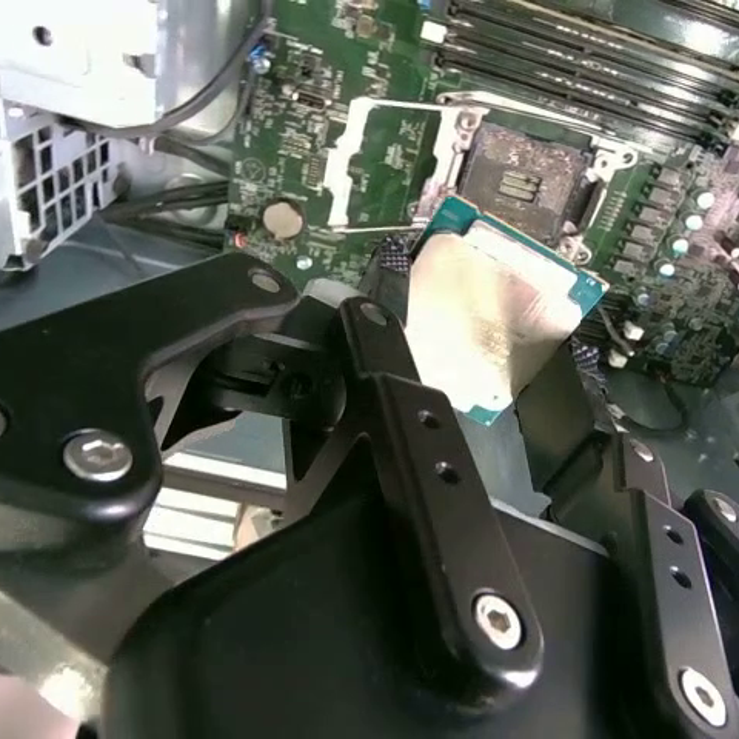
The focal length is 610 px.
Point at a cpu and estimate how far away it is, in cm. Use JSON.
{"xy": [487, 316], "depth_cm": 14.6}
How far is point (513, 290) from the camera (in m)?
0.14
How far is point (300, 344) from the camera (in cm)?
10.3
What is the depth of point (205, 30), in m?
0.25
